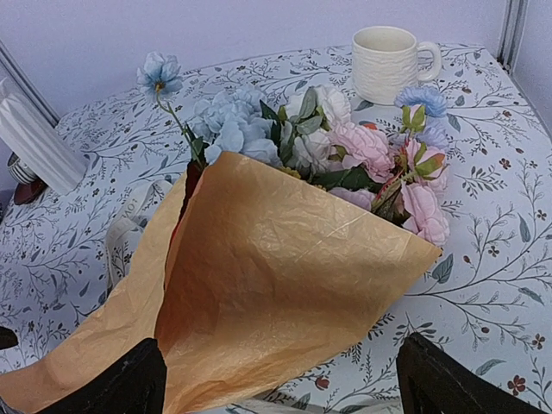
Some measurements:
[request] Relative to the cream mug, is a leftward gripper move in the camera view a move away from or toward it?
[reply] Away from.
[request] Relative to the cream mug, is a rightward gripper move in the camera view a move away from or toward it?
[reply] Toward.
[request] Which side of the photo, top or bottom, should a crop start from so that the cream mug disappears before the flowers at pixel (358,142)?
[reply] Top.
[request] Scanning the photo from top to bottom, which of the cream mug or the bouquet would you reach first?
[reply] The cream mug.
